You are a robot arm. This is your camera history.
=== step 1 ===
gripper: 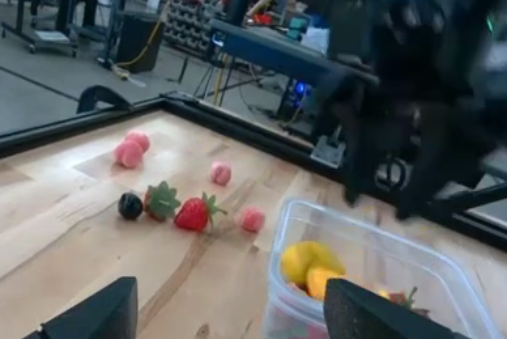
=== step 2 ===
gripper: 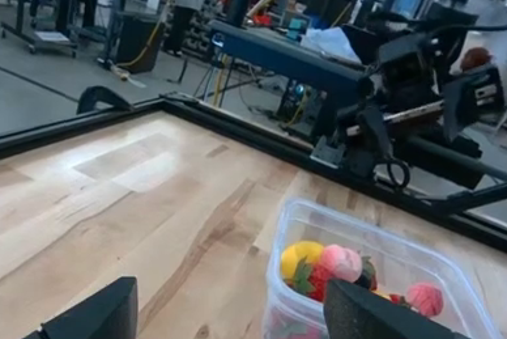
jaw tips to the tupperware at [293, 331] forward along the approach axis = 15.3 cm
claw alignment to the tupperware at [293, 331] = 5.8 cm to the right and 11.6 cm down
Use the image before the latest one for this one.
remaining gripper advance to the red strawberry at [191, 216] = 32.7 cm
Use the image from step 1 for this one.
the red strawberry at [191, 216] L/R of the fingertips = Left
